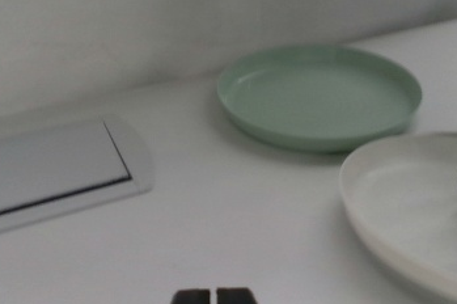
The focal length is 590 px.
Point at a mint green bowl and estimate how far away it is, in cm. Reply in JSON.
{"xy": [317, 98], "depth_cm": 52.4}
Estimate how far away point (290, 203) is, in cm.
41.1
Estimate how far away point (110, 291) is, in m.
0.35
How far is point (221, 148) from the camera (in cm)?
46.9
